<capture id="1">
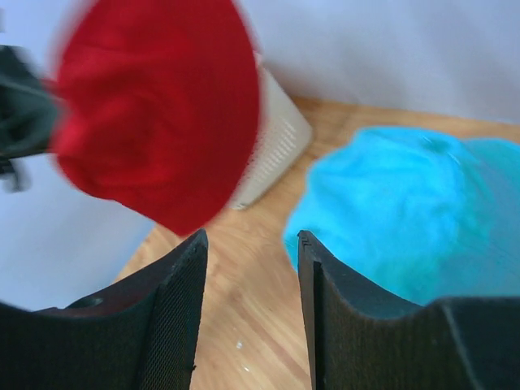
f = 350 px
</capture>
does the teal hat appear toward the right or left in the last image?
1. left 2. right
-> 2.
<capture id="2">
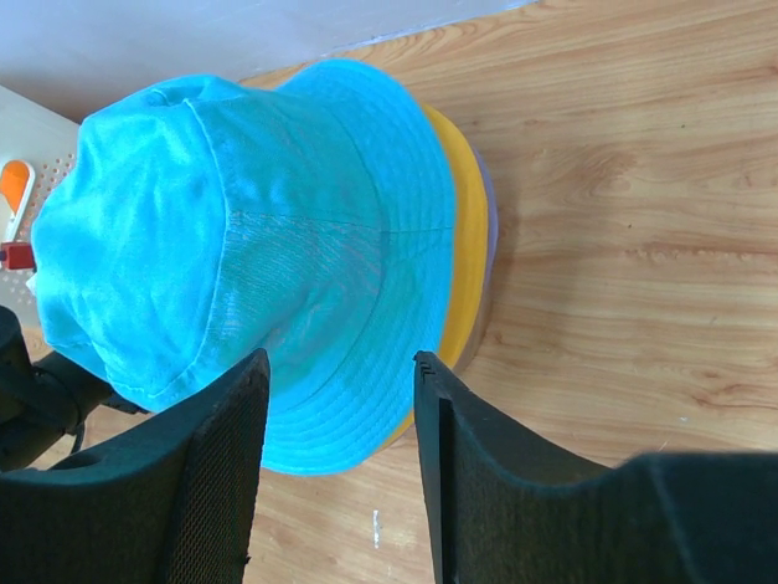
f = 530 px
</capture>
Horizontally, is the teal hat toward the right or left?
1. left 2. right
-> 1.
